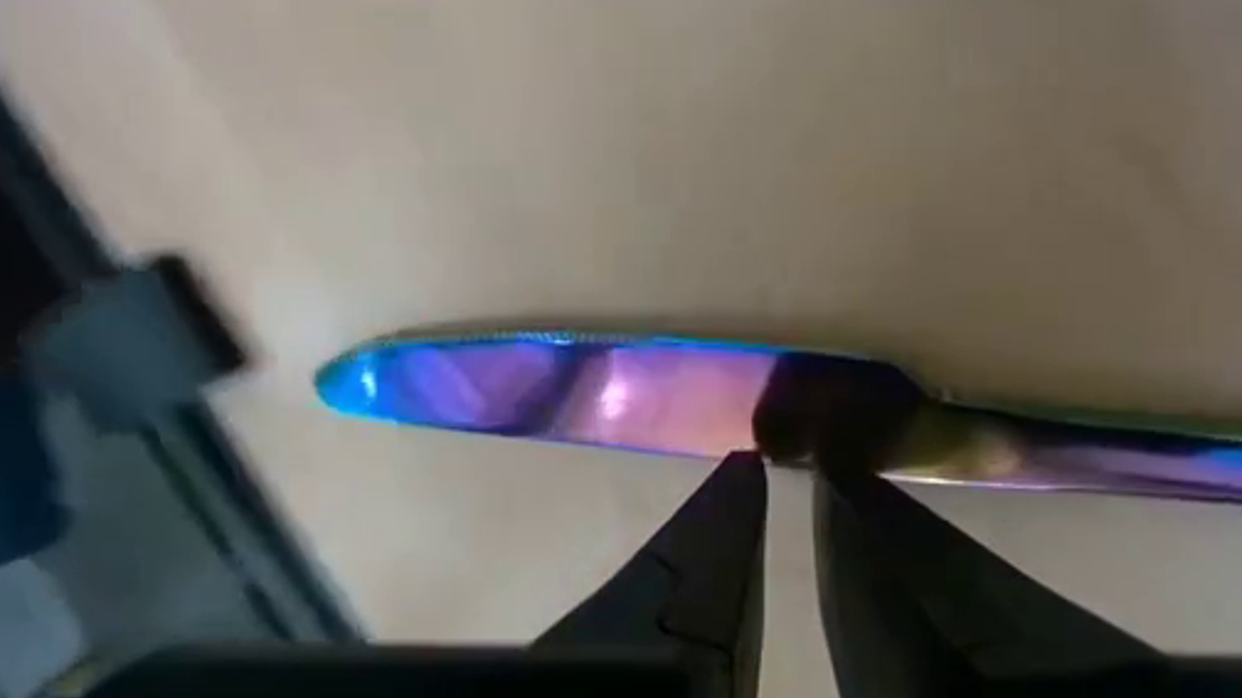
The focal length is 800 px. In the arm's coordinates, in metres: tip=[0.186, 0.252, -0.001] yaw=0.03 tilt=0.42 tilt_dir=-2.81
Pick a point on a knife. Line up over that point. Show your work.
Knife: at (637, 395)
Spot straight below the gripper: (805, 449)
Gap right in the picture ≈ -0.025 m
Gap up in the picture ≈ 0.005 m
Picture right, in the arm's axes = (cos(yaw), sin(yaw)) = (cos(0.03), sin(0.03)) = (1.000, 0.030)
Picture up, in the arm's axes = (-sin(yaw), cos(yaw)) = (-0.030, 1.000)
Move = gap right · picture right + gap up · picture up = -0.025 · (1.000, 0.030) + 0.005 · (-0.030, 1.000) = (-0.025, 0.004) m
Goal = tip + move = (0.186, 0.252) + (-0.025, 0.004) = (0.161, 0.256) m
Length of the move = √((-0.025)² + 0.004²) = 0.025 m
Already lined up (within 0.02 m)? 0.025 ≥ 0.02, so no
